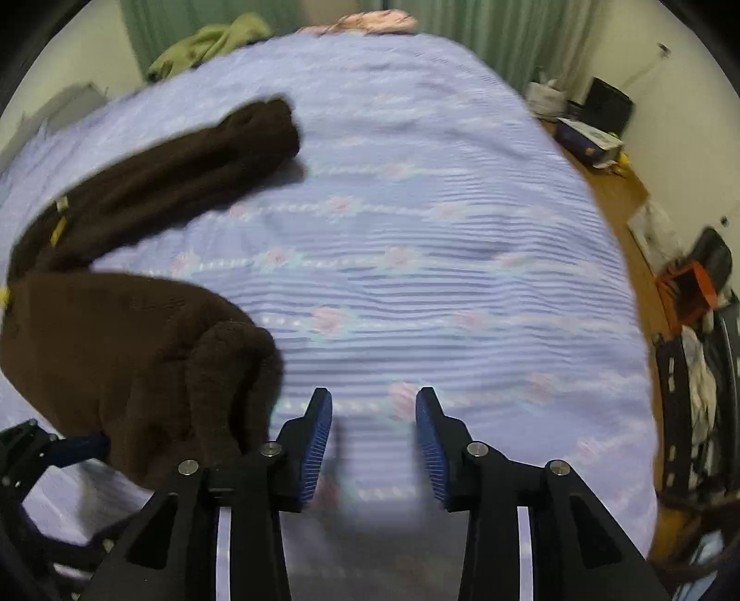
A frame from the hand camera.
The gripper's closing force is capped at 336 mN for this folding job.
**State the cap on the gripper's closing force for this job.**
336 mN

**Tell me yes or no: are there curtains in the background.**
Yes, green curtains hang beyond the far end of the bed.

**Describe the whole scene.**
A black gripper with two open fingers is held above a bed covered in a lilac striped, floral-patterned sheet. A dark brown fabric garment lies on the left side of the bed, and a green cloth and a pinkish cloth rest at the far end near green curtains. Bags and other assorted items sit on the wooden floor along the right side.

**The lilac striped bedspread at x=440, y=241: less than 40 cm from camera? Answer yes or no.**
yes

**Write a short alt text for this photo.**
A black two-fingered gripper hovers over a bed where a dark brown garment lies on the left.

